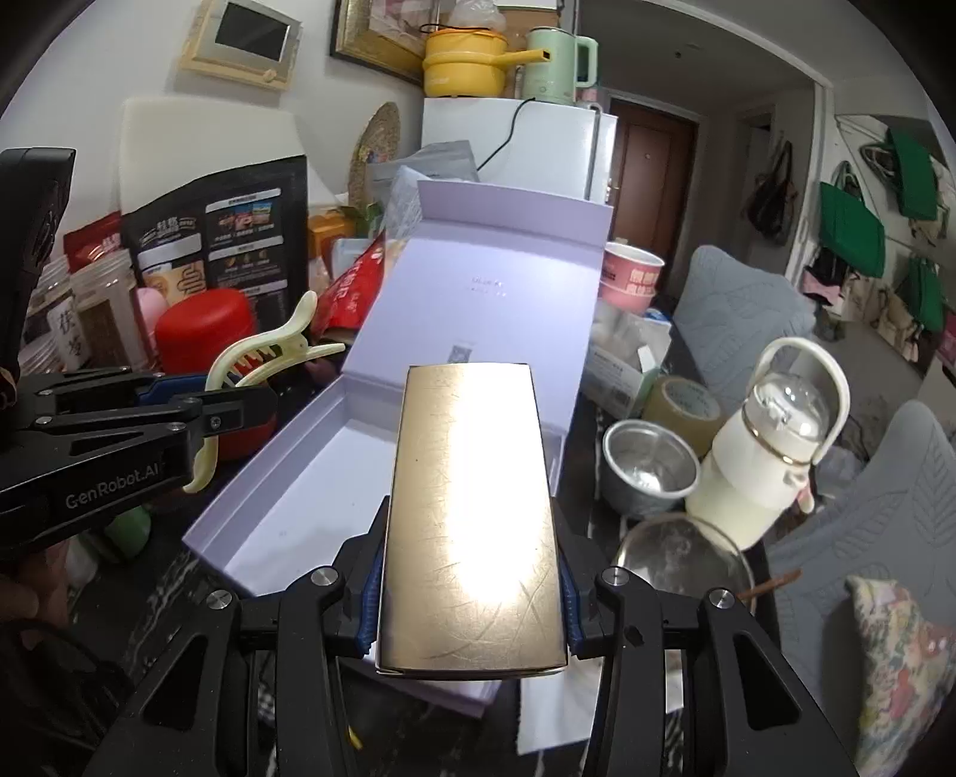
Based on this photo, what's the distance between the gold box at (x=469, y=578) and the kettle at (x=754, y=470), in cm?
25.4 cm
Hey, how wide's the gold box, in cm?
Somewhere near 4.6 cm.
